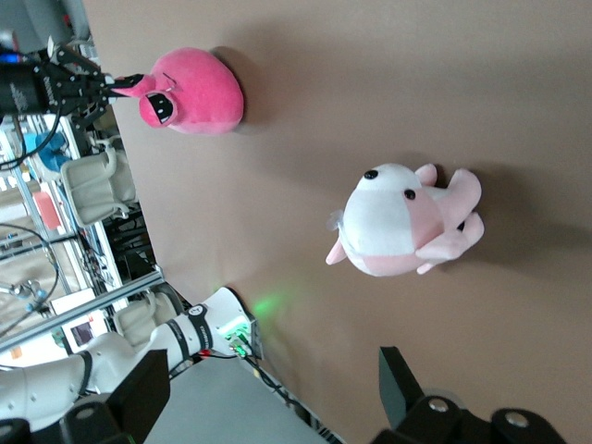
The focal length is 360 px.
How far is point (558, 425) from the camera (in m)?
0.44
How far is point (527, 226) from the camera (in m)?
0.39
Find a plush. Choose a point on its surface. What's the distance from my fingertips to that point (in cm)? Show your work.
Where the fingertips would meet: pixel (274, 353), depth ≈ 16.4 cm
Plush: pixel (401, 224), depth ≈ 33.6 cm
Ahead = object depth - fingertip depth = 33.6 - 16.4 = 17.2 cm
Right of the fingertips ≈ 10.8 cm
Down from the fingertips ≈ -5.9 cm
Total distance = sqrt(ahead^2 + right^2 + down^2) = sqrt(17.2^2 + 10.8^2 + (-5.9)^2) = 21.1 cm
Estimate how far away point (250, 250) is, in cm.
87.7
